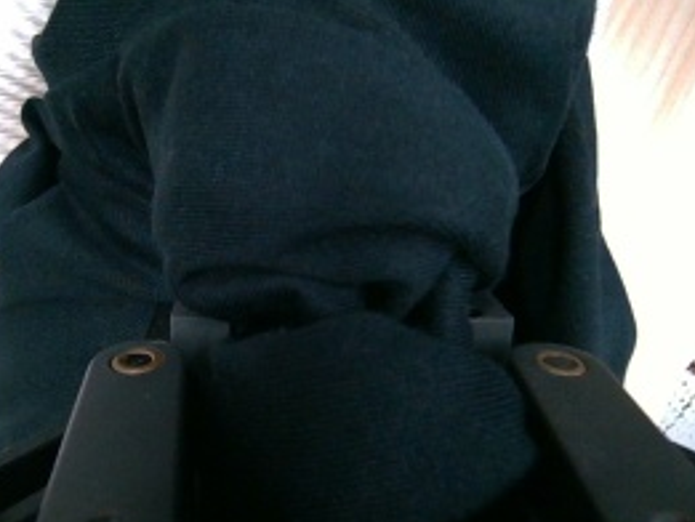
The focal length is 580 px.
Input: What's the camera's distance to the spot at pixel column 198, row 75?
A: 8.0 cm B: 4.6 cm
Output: A
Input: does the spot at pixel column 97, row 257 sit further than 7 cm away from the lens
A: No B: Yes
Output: B
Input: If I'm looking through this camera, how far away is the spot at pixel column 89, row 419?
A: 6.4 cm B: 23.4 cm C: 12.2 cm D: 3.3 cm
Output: A
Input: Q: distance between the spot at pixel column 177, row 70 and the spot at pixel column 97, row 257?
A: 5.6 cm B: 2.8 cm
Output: A
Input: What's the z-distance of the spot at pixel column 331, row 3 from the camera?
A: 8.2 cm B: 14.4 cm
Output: A
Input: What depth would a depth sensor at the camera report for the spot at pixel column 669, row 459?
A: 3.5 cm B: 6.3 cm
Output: B
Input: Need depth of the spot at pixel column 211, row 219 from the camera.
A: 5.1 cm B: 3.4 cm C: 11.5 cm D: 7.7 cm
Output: D
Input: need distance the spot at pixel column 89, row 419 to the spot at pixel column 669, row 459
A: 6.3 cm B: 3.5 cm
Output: A
